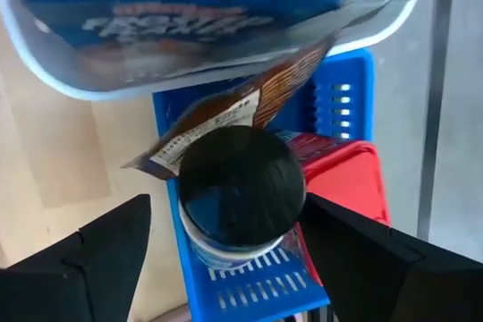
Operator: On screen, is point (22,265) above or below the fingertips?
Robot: Below.
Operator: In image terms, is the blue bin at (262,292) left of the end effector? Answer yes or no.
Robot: No.
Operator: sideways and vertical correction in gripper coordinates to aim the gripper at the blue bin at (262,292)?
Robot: Right: 2.8 centimeters, down: 9.5 centimeters.
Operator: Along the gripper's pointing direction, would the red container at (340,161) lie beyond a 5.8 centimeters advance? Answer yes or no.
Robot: No.
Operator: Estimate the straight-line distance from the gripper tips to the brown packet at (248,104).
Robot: Roughly 4.1 centimeters.
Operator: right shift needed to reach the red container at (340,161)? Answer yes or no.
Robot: Yes.
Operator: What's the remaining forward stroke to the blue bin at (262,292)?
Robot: Roughly 5.3 centimeters.
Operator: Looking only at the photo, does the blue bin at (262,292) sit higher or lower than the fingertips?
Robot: Lower.
